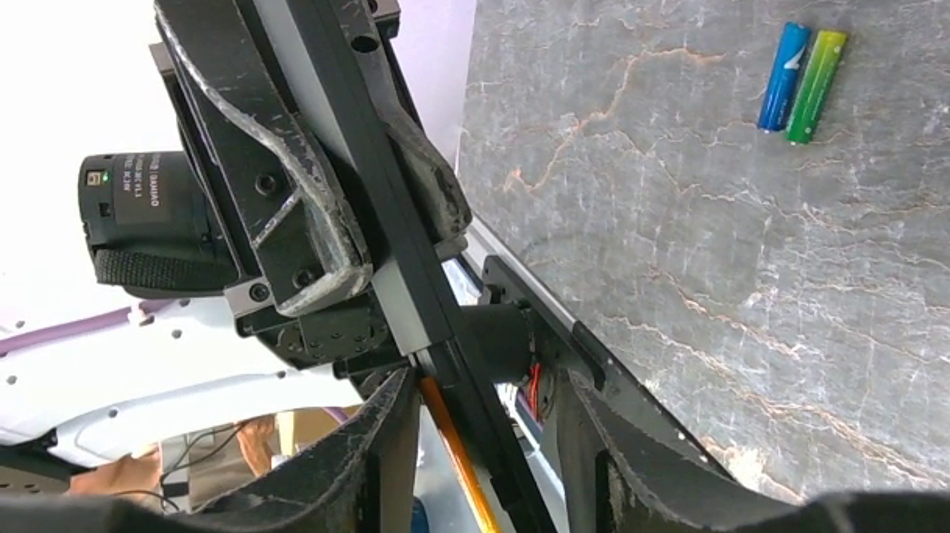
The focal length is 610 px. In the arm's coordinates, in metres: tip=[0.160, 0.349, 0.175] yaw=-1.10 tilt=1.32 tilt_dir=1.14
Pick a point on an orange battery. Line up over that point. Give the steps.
Orange battery: at (464, 465)
Where the gripper would land: (918, 352)
Error right in the picture ~ 0.010 m, ignoring height (the point only appears left of the landing spot because of the viewpoint)
Error up in the picture ~ -0.016 m
Picture right, in the arm's axes = (cos(yaw), sin(yaw)) = (cos(-1.10), sin(-1.10)) = (0.454, -0.891)
Picture up, in the arm's axes = (-sin(yaw), cos(yaw)) = (0.891, 0.454)
Move = error right * picture right + error up * picture up = 0.010 * (0.454, -0.891) + (-0.016) * (0.891, 0.454) = (-0.010, -0.016) m
Target = tip + move = (0.160, 0.349) + (-0.010, -0.016) = (0.150, 0.333) m
Distance to move = sqrt((-0.010)**2 + (-0.016)**2) = 0.019 m
Lined up before moving (within 0.02 m)? 0.019 < 0.02, so yes
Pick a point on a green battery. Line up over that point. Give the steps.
Green battery: at (815, 86)
Where the gripper would land: (918, 352)
Error right in the picture ~ -0.033 m
Error up in the picture ~ 0.104 m
Picture right, in the arm's axes = (cos(yaw), sin(yaw)) = (cos(-1.10), sin(-1.10)) = (0.454, -0.891)
Picture up, in the arm's axes = (-sin(yaw), cos(yaw)) = (0.891, 0.454)
Move = error right * picture right + error up * picture up = -0.033 * (0.454, -0.891) + 0.104 * (0.891, 0.454) = (0.078, 0.077) m
Target = tip + move = (0.160, 0.349) + (0.078, 0.077) = (0.238, 0.426) m
Distance to move = sqrt(0.078**2 + 0.077**2) = 0.110 m
Lined up before moving (within 0.02 m)? 0.110 >= 0.02, so no
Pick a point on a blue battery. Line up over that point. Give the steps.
Blue battery: at (779, 74)
Where the gripper would land: (918, 352)
Error right in the picture ~ -0.049 m
Error up in the picture ~ 0.113 m
Picture right, in the arm's axes = (cos(yaw), sin(yaw)) = (cos(-1.10), sin(-1.10)) = (0.454, -0.891)
Picture up, in the arm's axes = (-sin(yaw), cos(yaw)) = (0.891, 0.454)
Move = error right * picture right + error up * picture up = -0.049 * (0.454, -0.891) + 0.113 * (0.891, 0.454) = (0.078, 0.095) m
Target = tip + move = (0.160, 0.349) + (0.078, 0.095) = (0.238, 0.444) m
Distance to move = sqrt(0.078**2 + 0.095**2) = 0.123 m
Lined up before moving (within 0.02 m)? 0.123 >= 0.02, so no
